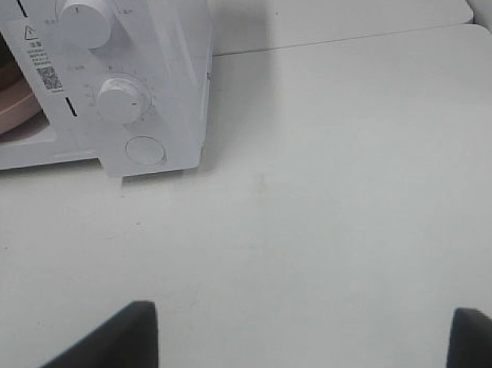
Q1. What forward advance puts the fingertips level with the microwave seen at 127,65? Measure in centimeters. Round it. Spell it out.
A1. Thirty-five centimetres.

Q2. Which vertical way does the arm shift, in its camera's picture, to aim straight at the microwave seen at 127,65?
A2. Up.

Q3. The gripper must shift which way to line up with the microwave seen at 127,65, left or right?
A3. Left.

